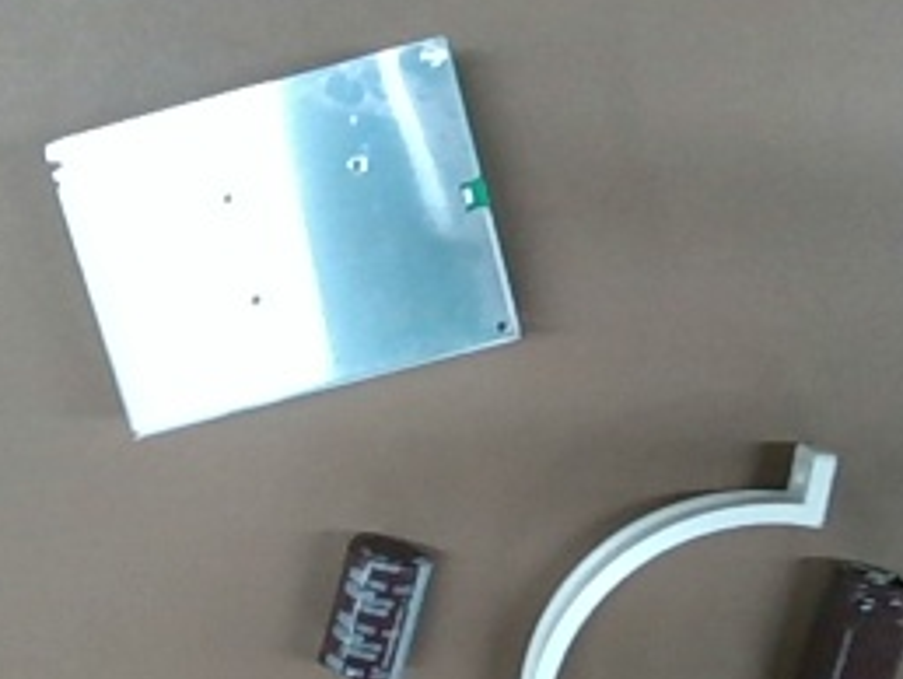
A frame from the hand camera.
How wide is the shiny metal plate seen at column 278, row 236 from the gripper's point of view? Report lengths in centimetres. ~12.8 cm
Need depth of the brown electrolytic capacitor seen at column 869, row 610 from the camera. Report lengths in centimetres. ~46.4 cm
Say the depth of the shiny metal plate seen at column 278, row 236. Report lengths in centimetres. ~42.9 cm
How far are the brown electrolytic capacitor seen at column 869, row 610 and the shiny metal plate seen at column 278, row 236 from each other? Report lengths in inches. ~9.4 in
